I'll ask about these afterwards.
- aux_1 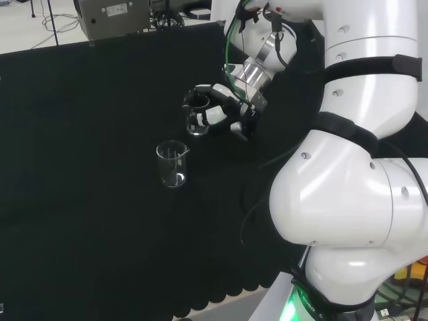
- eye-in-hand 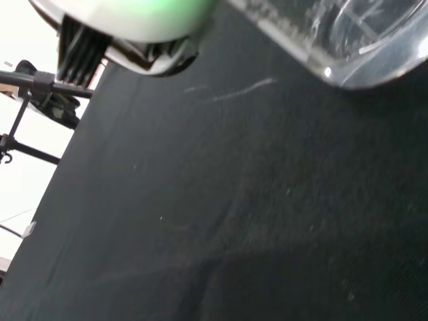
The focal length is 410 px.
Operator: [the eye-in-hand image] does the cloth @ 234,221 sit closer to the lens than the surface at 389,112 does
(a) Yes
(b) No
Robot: b
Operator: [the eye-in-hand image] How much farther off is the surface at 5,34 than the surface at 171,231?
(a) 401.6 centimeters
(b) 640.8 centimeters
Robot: a
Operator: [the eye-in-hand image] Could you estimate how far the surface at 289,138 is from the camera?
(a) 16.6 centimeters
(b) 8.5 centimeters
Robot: a
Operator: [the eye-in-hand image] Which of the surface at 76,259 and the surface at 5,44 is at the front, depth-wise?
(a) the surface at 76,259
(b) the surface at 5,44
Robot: a
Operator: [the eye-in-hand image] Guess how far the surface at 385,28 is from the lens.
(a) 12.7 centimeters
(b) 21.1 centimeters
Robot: a
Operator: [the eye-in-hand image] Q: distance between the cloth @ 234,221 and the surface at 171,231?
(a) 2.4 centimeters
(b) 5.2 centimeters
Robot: b
